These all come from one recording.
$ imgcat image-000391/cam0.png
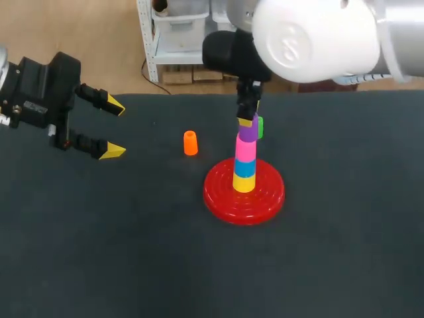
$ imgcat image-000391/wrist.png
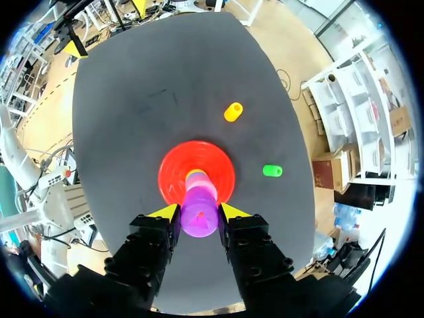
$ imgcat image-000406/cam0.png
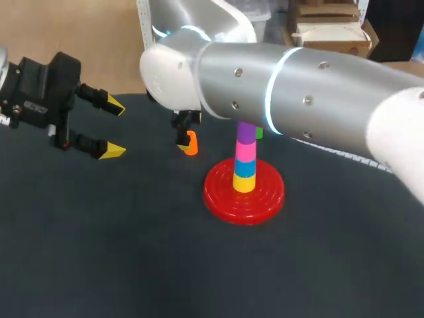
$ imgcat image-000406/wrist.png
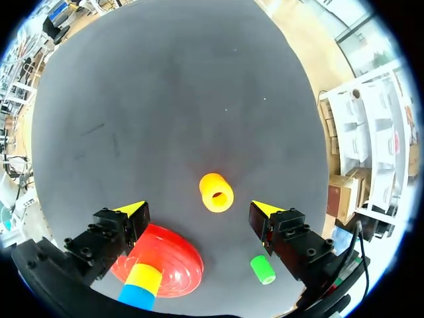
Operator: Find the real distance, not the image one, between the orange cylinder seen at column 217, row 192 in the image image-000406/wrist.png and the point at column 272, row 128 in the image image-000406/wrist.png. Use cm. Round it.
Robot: 11 cm
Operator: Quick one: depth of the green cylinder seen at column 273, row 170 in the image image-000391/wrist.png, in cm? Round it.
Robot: 29 cm
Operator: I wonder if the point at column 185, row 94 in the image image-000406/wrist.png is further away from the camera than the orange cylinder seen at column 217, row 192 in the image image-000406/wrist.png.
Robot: yes
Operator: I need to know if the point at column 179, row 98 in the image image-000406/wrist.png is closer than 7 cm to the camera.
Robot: no
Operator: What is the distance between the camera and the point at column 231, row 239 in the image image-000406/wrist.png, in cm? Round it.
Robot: 17 cm
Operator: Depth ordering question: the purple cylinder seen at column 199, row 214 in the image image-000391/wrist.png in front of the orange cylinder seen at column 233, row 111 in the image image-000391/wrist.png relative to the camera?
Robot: yes
